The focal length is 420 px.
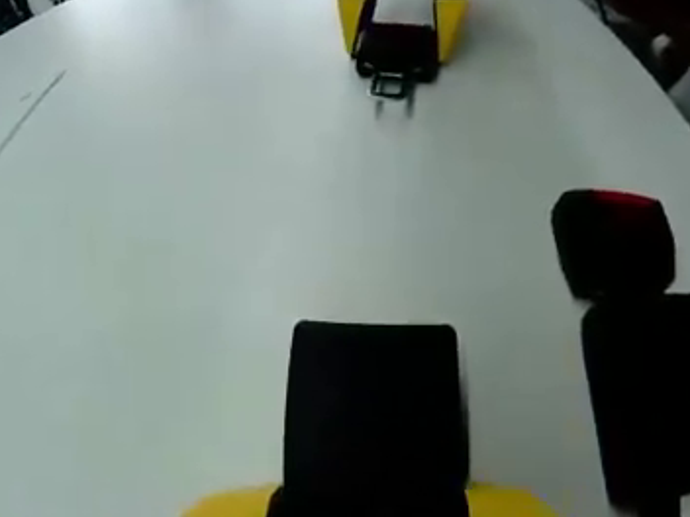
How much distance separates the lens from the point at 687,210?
0.183 meters

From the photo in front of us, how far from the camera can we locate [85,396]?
142mm

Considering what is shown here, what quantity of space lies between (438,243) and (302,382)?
0.094 m

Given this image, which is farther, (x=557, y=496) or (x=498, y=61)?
(x=498, y=61)

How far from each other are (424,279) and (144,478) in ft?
0.442

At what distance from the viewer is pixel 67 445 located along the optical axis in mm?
129

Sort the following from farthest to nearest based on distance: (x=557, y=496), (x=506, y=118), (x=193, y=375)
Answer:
(x=506, y=118)
(x=193, y=375)
(x=557, y=496)

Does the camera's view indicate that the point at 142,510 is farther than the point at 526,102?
No

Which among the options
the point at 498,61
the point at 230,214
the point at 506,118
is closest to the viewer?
the point at 230,214

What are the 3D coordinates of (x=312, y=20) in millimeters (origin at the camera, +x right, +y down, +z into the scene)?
(-29, -205, 314)

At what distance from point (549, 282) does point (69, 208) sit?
0.837ft

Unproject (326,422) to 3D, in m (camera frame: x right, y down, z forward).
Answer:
(-0.005, 0.042, 0.100)

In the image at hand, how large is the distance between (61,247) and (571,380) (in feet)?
0.825

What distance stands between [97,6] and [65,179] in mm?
464

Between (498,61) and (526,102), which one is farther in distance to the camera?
(498,61)

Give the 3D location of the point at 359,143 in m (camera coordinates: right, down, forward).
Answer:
(0.007, -0.061, 0.213)

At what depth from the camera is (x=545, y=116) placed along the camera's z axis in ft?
0.743

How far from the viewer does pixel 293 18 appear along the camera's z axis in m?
0.320

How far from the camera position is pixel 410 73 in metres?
0.236

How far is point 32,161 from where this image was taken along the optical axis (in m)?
0.238

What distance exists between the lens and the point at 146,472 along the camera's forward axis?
0.125m

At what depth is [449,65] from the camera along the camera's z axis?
10.23 inches

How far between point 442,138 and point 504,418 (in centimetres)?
14.8
